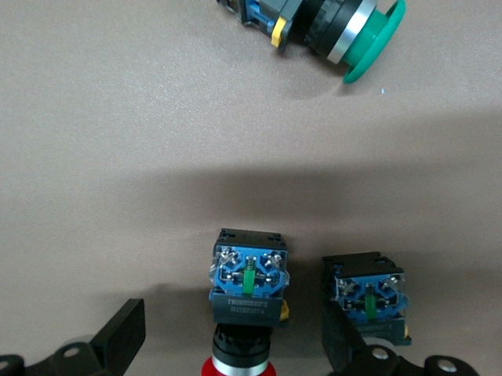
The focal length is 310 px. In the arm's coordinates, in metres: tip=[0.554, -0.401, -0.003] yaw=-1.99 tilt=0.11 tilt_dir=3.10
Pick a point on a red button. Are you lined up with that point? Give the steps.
Red button: at (246, 301)
Going straight down, the gripper lands at: (234, 306)
Offset right in the image ≈ 0.007 m
Offset up in the image ≈ 0.014 m
Image right, in the arm's axes = (cos(yaw), sin(yaw)) = (cos(-1.99), sin(-1.99)) = (-0.407, -0.913)
Image up, in the arm's axes = (-sin(yaw), cos(yaw)) = (0.913, -0.407)
Move = offset right · image right + offset up · image up = 0.007 · (-0.407, -0.913) + 0.014 · (0.913, -0.407) = (0.010, -0.012) m
Goal = tip + move = (0.554, -0.401) + (0.010, -0.012) = (0.564, -0.413) m
Distance to move = √(0.010² + (-0.012)²) = 0.016 m
Lined up (within 0.02 m)? 0.016 < 0.02, so yes
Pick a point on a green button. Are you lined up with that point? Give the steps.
Green button: at (329, 27)
Going straight down, the gripper lands at: (234, 306)
Offset right in the image ≈ 0.043 m
Offset up in the image ≈ 0.134 m
Image right, in the arm's axes = (cos(yaw), sin(yaw)) = (cos(-1.99), sin(-1.99)) = (-0.407, -0.913)
Image up, in the arm's axes = (-sin(yaw), cos(yaw)) = (0.913, -0.407)
Move = offset right · image right + offset up · image up = 0.043 · (-0.407, -0.913) + 0.134 · (0.913, -0.407) = (0.105, -0.094) m
Goal = tip + move = (0.554, -0.401) + (0.105, -0.094) = (0.659, -0.495) m
Distance to move = √(0.105² + (-0.094)²) = 0.141 m
Lined up (within 0.02 m)? 0.141 ≥ 0.02, so no
